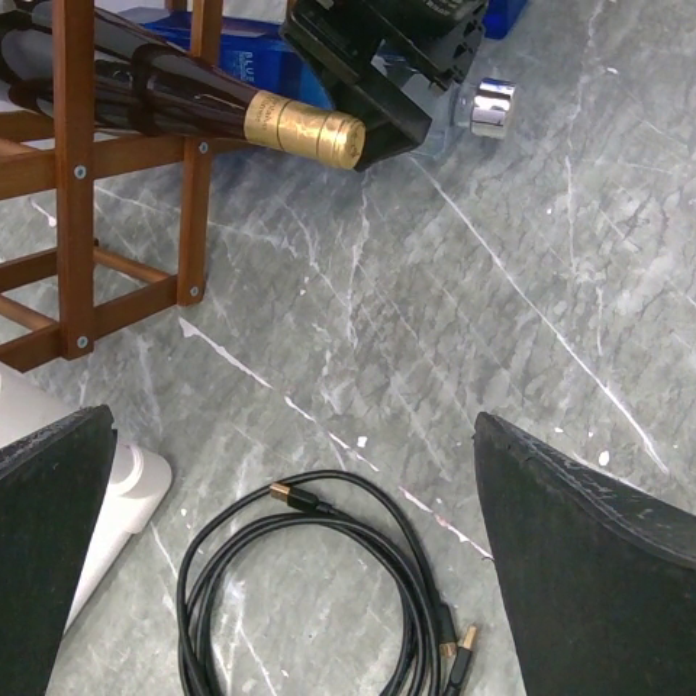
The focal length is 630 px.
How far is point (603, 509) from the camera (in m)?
0.088
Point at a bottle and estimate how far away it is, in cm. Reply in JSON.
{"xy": [163, 93], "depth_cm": 36.4}
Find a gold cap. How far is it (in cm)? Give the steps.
Pixel: (308, 131)
Edges: (247, 114), (363, 146)
Size in the image = sqrt((363 - 247)**2 + (146 - 114)**2) = 120 px
True size ~ 6.8 cm
Depth = focal length * true size / size in the image = 630 * 6.8 / 120 = 35.7 cm
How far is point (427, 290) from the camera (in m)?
0.429
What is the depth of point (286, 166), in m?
0.509
